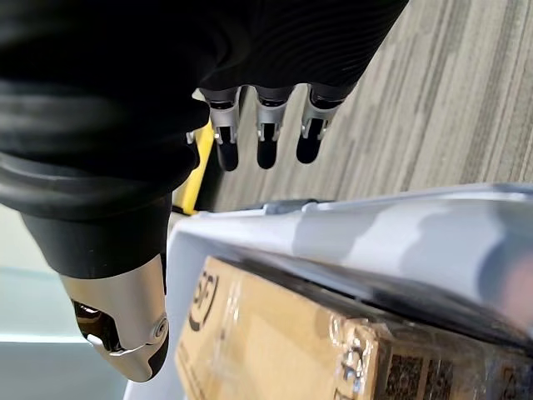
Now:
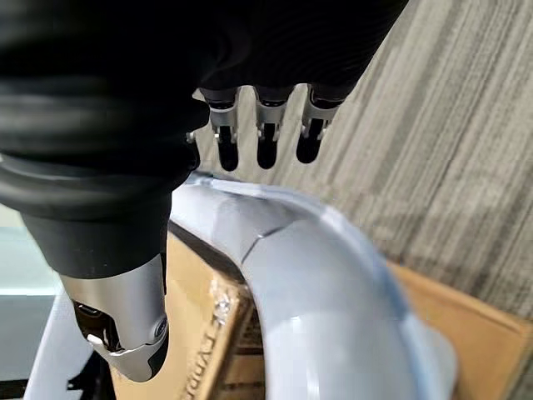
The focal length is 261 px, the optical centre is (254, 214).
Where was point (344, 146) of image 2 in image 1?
[412, 158]
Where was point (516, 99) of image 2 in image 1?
out of view
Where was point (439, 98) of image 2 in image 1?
[518, 91]
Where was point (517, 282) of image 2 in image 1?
out of view
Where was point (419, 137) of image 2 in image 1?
[505, 134]
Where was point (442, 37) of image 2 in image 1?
[504, 32]
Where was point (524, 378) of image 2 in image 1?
out of view
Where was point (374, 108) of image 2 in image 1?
[441, 115]
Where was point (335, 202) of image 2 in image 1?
hidden
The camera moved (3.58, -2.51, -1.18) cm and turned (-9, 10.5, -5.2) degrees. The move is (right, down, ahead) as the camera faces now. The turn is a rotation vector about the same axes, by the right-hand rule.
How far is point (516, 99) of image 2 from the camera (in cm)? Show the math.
Match in image 1: out of view, so can't triangulate
Depth by eye ≈ 37.3 cm
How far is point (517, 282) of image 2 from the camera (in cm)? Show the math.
Match in image 1: out of view, so can't triangulate
Depth by eye ≈ 33.6 cm
